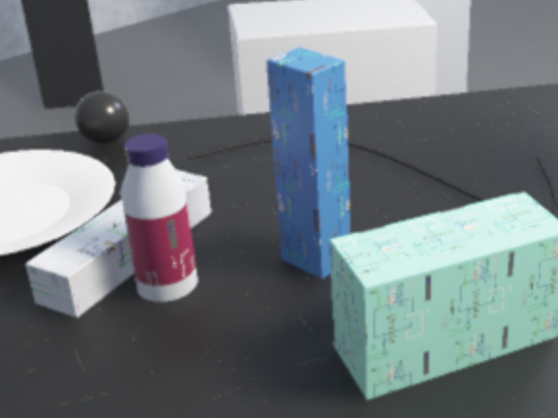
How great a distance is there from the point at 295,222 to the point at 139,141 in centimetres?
14.1

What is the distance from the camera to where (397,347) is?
0.564 m

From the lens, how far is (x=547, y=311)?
0.598 meters

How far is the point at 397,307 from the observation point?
0.547 m

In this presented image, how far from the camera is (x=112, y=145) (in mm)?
952

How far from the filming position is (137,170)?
2.129 feet

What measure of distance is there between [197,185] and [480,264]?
315 mm

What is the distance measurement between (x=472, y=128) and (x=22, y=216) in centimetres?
48.0

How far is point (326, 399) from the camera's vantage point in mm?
583

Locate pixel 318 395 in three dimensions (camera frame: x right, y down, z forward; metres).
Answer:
(0.028, 0.129, 0.587)

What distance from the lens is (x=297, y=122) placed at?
0.645m

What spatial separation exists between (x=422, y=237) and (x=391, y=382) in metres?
0.102

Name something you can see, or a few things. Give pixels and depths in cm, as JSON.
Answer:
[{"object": "box", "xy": [99, 255], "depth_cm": 69.1}, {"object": "ball", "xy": [102, 116], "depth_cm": 92.1}]

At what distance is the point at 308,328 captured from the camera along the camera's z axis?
25.63 inches

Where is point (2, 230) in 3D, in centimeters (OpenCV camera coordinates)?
(-24.6, 1.8, 80.3)
